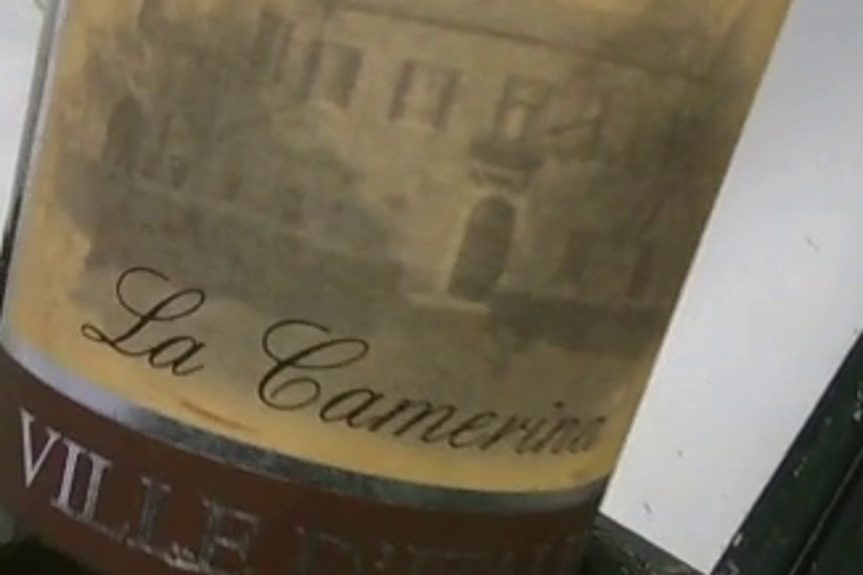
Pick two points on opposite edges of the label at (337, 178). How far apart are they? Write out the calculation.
Real size ≈ 6.3 cm
Endpoints: (40, 104), (687, 266)
Size in the image = √((687 − 40)² + (266 − 104)²) = 667 px
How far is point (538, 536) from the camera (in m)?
0.102
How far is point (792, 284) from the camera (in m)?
0.498
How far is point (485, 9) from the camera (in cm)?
7.8
